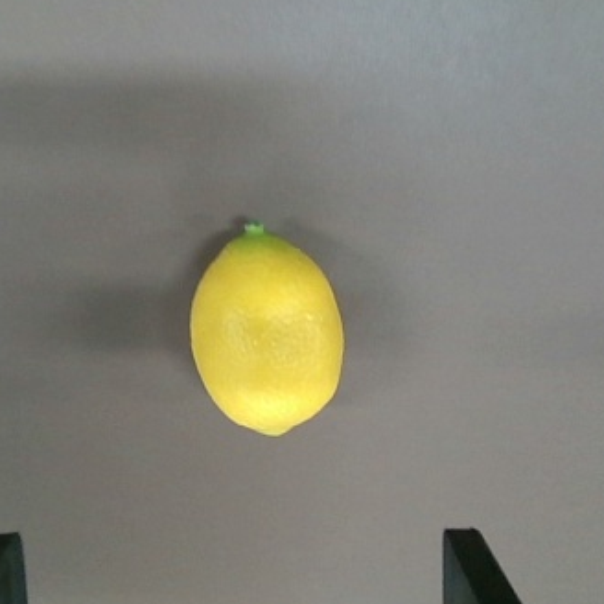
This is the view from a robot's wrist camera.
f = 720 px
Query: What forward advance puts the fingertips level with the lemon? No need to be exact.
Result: 5 inches
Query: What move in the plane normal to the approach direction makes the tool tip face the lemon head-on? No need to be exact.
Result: 0 inches right; 1 inch up
